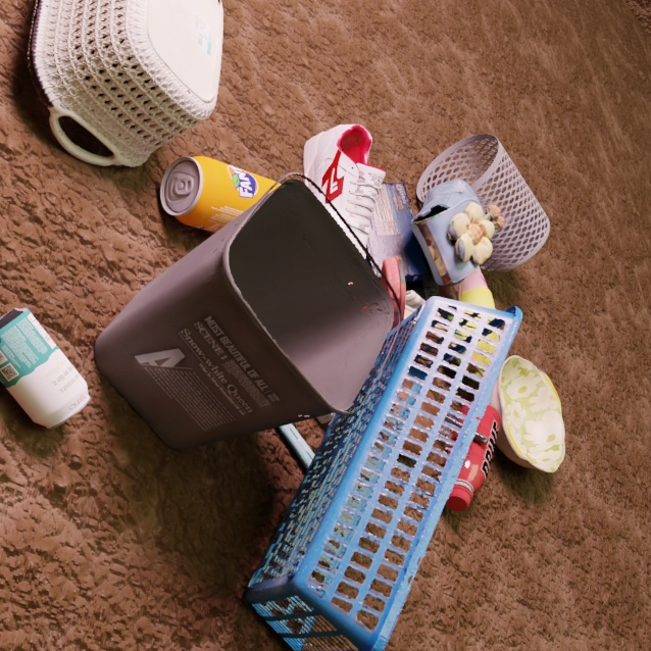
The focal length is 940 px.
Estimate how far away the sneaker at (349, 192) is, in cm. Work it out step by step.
Edge pixels: (304, 143), (370, 232)
Actual span across the line of sight ≈ 15.0 cm
Span in pixels = √((370 − 304)² + (232 − 143)²) = 111 px
Distance from the camera = focal length × actual span ÷ span in pixels = 940 × 15.0 ÷ 111 = 127.0 cm
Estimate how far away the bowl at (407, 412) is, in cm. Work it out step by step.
Edge pixels: (421, 385), (399, 445)
Actual span across the line of sight ≈ 8.5 cm
Span in pixels = √((421 − 399)² + (445 − 385)²) = 64 px
Distance from the camera = focal length × actual span ÷ span in pixels = 940 × 8.5 ÷ 64 = 124.8 cm
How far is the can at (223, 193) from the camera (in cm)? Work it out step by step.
Edge pixels: (166, 168), (258, 200)
Actual span across the line of sight ≈ 11.2 cm
Span in pixels = √((258 − 166)² + (200 − 168)²) = 97 px
Distance from the camera = focal length × actual span ÷ span in pixels = 940 × 11.2 ÷ 97 = 108.5 cm
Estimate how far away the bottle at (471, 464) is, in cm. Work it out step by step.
Edge pixels: (498, 409), (456, 511)
Actual span across the line of sight ≈ 15.5 cm
Span in pixels = √((498 − 456)² + (511 − 409)²) = 110 px
Distance from the camera = focal length × actual span ÷ span in pixels = 940 × 15.5 ÷ 110 = 132.5 cm
